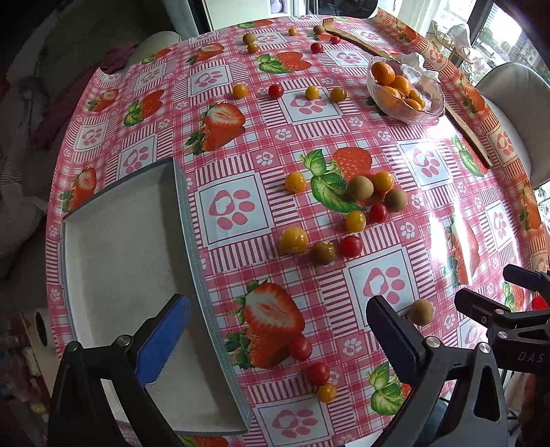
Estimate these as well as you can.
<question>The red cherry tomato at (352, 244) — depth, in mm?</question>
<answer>About 185 millimetres.</answer>
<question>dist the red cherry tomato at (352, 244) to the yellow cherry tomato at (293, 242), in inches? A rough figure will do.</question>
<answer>Looks like 2 inches.</answer>
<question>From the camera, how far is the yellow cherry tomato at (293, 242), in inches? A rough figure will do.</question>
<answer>It's roughly 7 inches from the lens.</answer>
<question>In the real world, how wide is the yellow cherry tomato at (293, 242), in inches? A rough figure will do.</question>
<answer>Maybe 1 inch.</answer>
